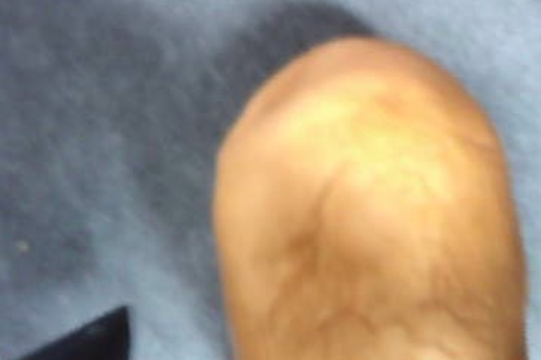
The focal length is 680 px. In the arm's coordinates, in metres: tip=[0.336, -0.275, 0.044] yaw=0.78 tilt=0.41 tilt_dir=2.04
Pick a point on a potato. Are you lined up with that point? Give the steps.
Potato: at (375, 294)
Where the gripper would land: (361, 325)
Error right in the image ≈ -0.001 m
Error up in the image ≈ 0.009 m
Image right, in the arm's axes = (cos(yaw), sin(yaw)) = (cos(0.78), sin(0.78)) = (0.711, 0.703)
Image up, in the arm's axes = (-sin(yaw), cos(yaw)) = (-0.703, 0.711)
Move = error right × image right + error up × image up = -0.001 × (0.711, 0.703) + 0.009 × (-0.703, 0.711) = (-0.007, 0.006) m
New position = tip + move = (0.336, -0.275) + (-0.007, 0.006) = (0.329, -0.269) m
Length of the move = √((-0.007)² + 0.006²) = 0.009 m
Lined up (within 0.02 m)? 0.009 < 0.02, so yes
